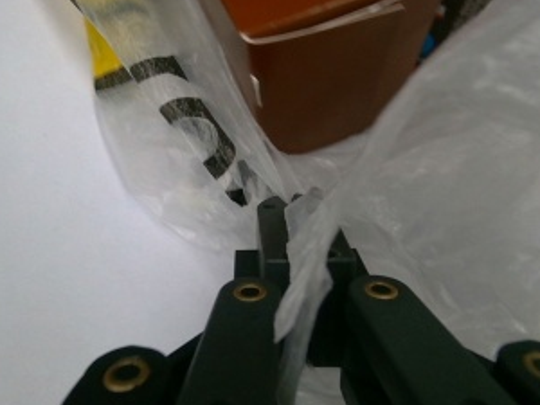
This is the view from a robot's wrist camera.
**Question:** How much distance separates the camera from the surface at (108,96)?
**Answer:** ~138mm.

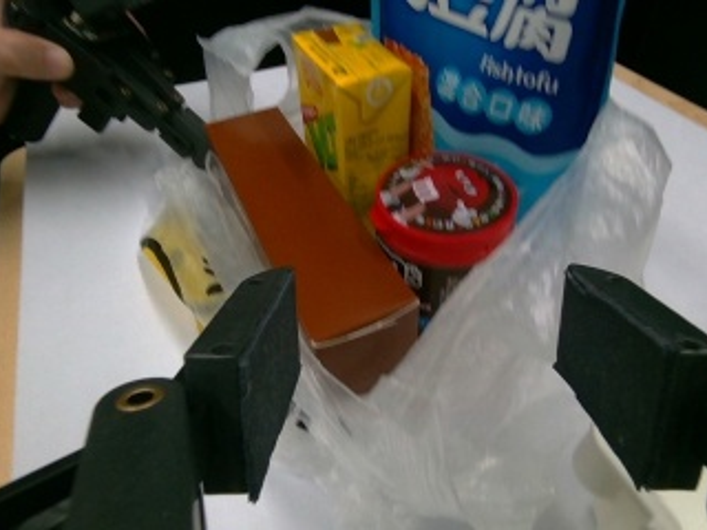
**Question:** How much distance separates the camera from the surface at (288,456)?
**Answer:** ~206mm.

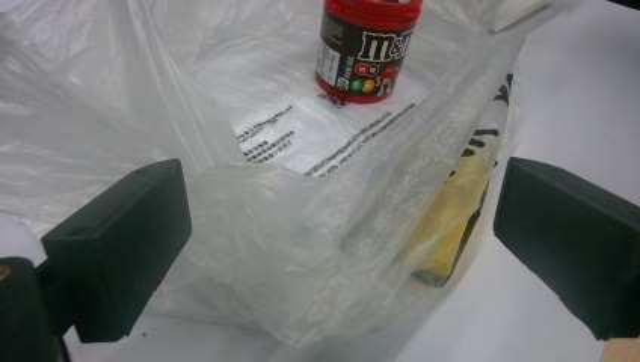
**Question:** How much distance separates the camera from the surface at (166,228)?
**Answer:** ~75mm.

